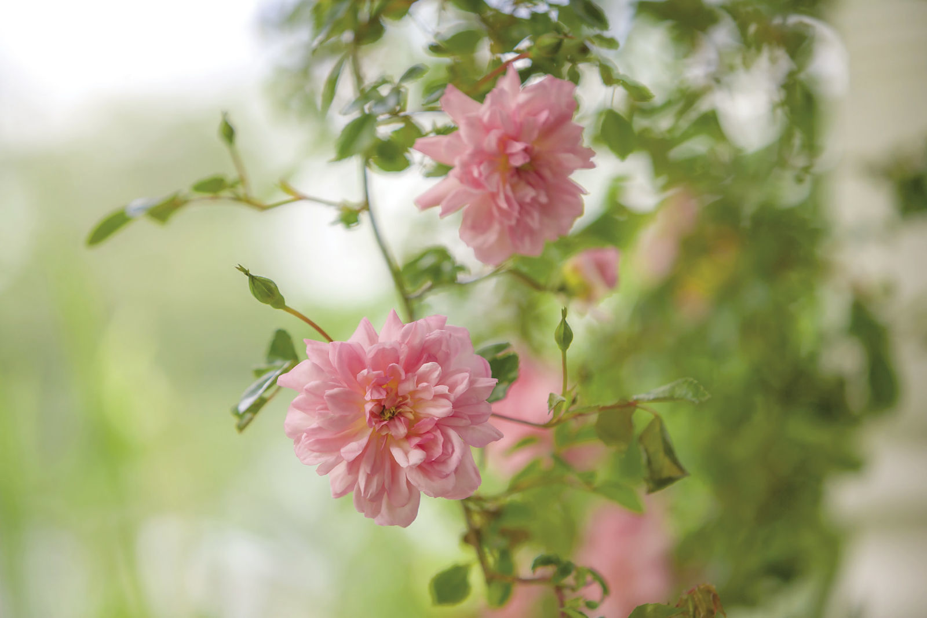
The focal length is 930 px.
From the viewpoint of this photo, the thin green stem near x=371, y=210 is 29.1cm away.
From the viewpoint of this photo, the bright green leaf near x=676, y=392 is 26.4cm away.
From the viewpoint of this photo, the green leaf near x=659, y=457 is 27.3cm away.
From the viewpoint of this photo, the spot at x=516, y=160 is 26.1cm away.
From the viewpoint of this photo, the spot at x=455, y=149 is 26.3cm away.
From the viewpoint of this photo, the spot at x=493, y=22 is 30.7cm away.
